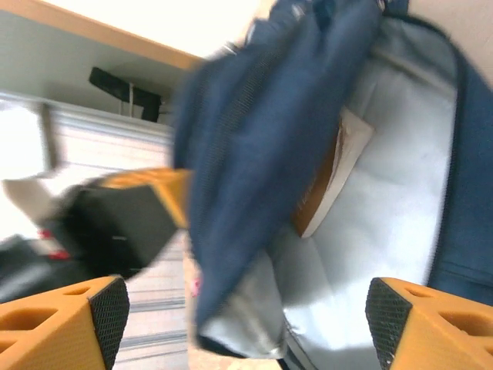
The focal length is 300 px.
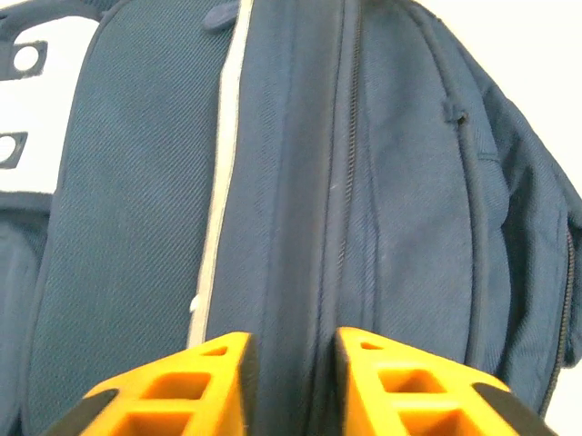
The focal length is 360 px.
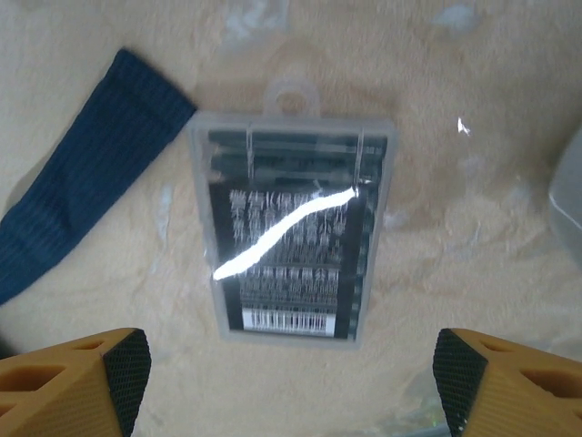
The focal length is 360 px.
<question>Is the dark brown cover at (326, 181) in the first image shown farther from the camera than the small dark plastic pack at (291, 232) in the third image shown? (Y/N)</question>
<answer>Y.</answer>
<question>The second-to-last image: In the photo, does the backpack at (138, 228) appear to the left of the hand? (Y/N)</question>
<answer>Y.</answer>
